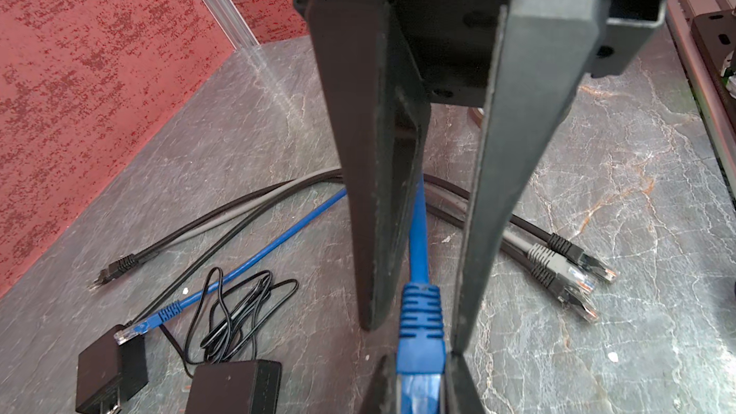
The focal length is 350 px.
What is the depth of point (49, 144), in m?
0.47
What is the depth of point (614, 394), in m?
0.18
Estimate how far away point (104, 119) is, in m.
0.53
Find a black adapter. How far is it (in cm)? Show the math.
Location: (235, 388)
Edges: (188, 397), (278, 393)
Span in pixels = sqrt((278 - 188)^2 + (397 - 393)^2) = 90 px
Real span: about 5.5 cm
Distance = focal length * real span / span in pixels = 350 * 5.5 / 90 = 21.4 cm
